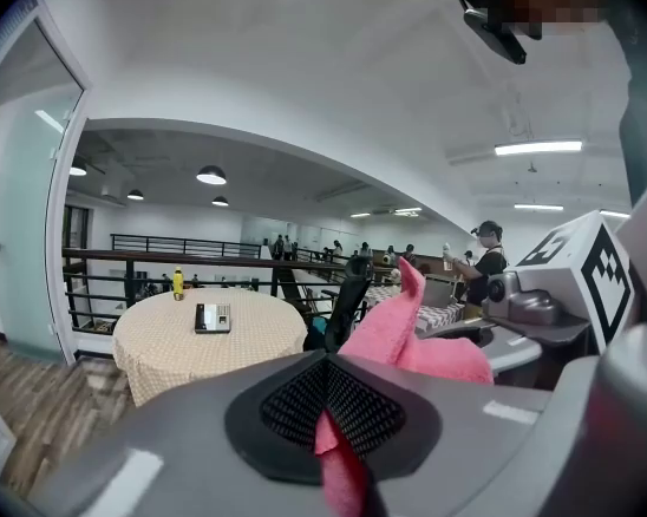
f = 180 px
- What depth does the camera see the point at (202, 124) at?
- 1349 mm
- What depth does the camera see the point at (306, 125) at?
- 1918 mm
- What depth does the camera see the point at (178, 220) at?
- 6228 mm
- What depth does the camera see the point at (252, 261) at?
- 1803 mm
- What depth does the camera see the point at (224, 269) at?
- 7716 mm
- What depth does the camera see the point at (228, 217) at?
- 7455 mm
